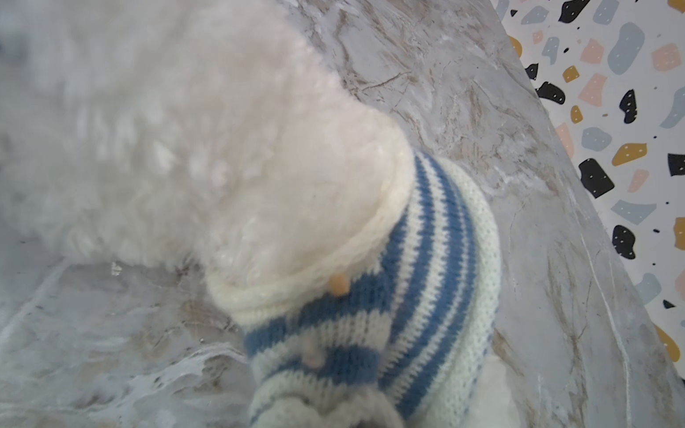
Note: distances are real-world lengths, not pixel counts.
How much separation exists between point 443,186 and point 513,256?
0.28m

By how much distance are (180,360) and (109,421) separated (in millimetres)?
36

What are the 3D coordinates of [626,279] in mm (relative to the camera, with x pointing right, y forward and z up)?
(395, 443, -86)

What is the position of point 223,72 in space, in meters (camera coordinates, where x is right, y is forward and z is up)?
(-0.030, 0.074, 0.033)

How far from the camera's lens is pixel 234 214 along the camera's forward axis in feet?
0.24

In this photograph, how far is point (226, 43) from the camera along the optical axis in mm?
74

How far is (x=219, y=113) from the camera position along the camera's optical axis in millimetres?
71

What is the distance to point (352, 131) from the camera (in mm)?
82

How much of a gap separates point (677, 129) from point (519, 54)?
249 mm

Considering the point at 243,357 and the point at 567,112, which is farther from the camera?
the point at 567,112

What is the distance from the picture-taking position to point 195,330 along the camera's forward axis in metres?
0.16

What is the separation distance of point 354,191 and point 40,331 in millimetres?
165

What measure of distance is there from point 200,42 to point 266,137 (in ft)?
0.09

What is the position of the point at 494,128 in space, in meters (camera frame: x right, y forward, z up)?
(0.197, 0.405, 0.105)

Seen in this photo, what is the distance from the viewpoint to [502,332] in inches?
11.17

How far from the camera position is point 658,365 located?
1.327 feet

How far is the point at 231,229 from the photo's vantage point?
0.07 m

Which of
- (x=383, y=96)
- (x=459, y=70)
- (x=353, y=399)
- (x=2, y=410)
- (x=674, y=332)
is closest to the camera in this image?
(x=353, y=399)

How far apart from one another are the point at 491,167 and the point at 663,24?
0.31m

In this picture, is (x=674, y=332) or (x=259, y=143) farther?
(x=674, y=332)

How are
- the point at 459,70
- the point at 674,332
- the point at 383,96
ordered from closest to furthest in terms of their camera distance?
1. the point at 383,96
2. the point at 459,70
3. the point at 674,332

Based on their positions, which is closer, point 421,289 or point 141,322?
point 421,289

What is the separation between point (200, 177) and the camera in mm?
71
